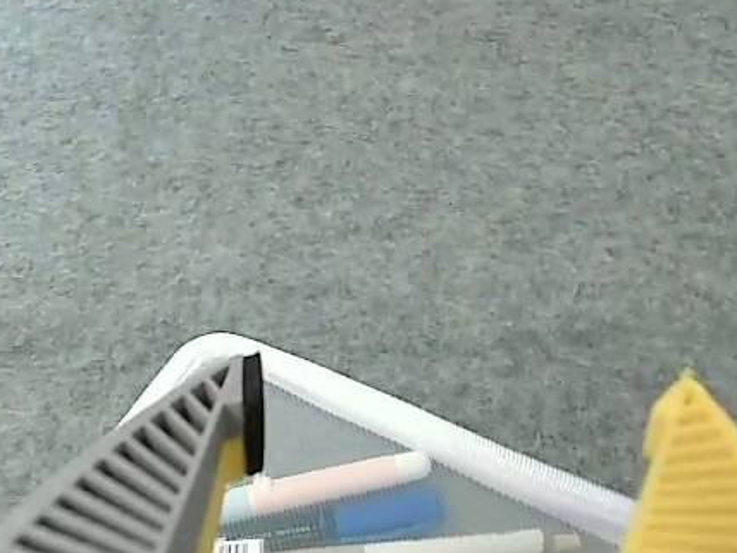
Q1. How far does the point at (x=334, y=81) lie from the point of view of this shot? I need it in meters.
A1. 0.458 meters

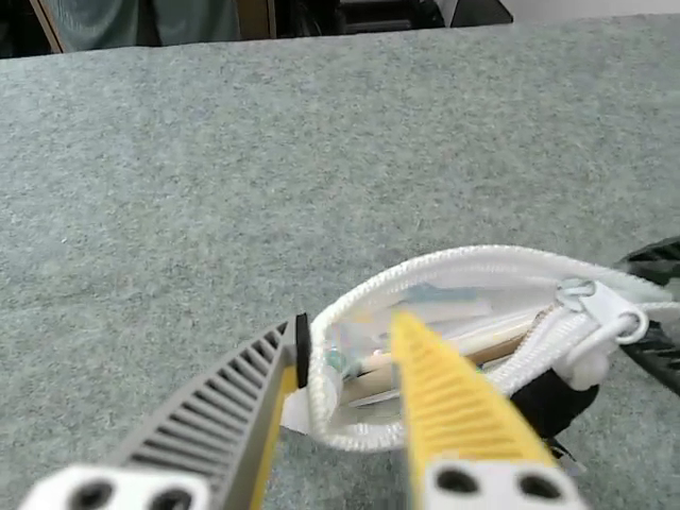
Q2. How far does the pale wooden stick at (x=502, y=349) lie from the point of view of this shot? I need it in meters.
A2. 0.145 meters

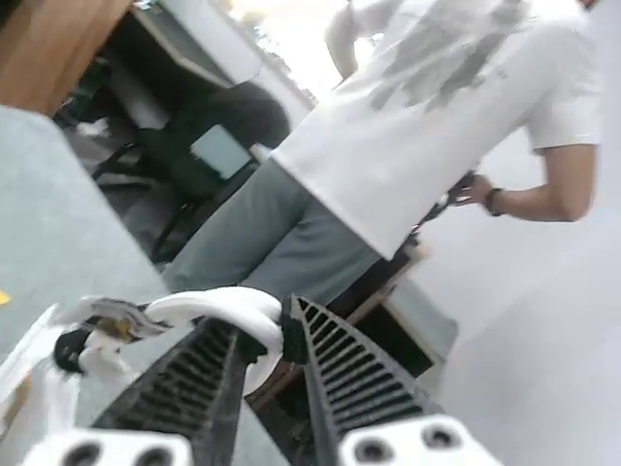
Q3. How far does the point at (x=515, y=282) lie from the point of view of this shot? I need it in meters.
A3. 1.842 meters

